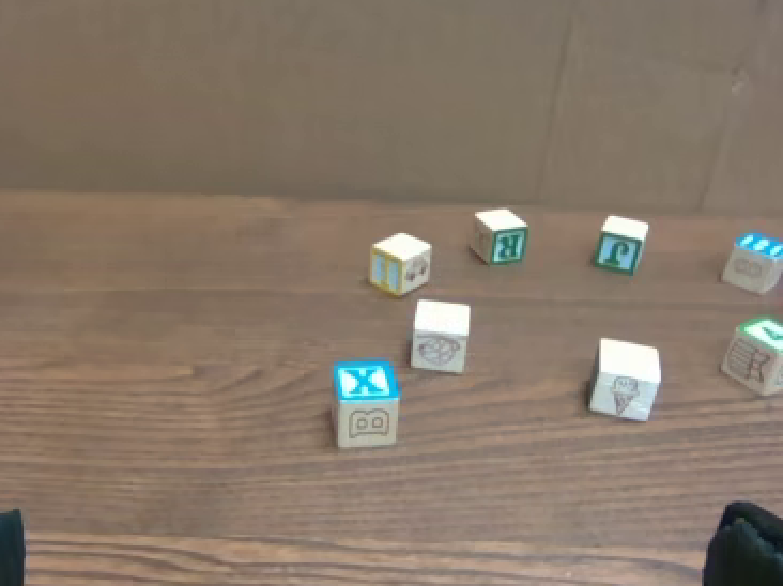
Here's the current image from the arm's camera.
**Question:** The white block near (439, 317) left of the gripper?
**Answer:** no

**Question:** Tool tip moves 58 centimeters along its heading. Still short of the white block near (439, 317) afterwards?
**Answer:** no

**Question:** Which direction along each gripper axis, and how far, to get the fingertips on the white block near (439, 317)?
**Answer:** right by 5.6 centimeters, then down by 11.5 centimeters, then forward by 28.2 centimeters

